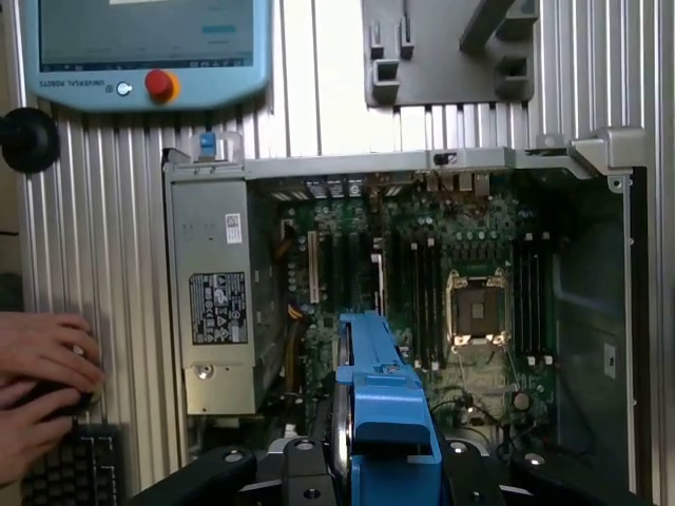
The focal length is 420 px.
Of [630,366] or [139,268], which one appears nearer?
[630,366]

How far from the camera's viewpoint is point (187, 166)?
362 mm

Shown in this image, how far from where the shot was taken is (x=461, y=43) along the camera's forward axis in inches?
19.43

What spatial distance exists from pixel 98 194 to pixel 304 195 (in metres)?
0.288

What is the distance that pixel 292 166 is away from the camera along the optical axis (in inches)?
13.97

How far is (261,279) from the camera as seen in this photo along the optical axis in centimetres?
40.5

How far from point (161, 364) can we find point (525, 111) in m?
0.572

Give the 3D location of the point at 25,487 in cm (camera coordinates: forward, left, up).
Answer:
(52.3, 39.5, -29.2)

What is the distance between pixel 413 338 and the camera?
0.506 m

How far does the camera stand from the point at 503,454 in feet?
1.712

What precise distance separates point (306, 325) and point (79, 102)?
382mm

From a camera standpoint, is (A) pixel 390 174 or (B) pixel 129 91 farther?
(B) pixel 129 91

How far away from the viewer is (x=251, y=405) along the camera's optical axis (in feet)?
1.220

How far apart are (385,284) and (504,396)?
223 mm

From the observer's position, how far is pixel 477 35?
469 millimetres

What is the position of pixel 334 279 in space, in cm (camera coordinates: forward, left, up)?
(50.8, 0.2, -2.7)

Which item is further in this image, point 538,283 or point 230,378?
point 538,283
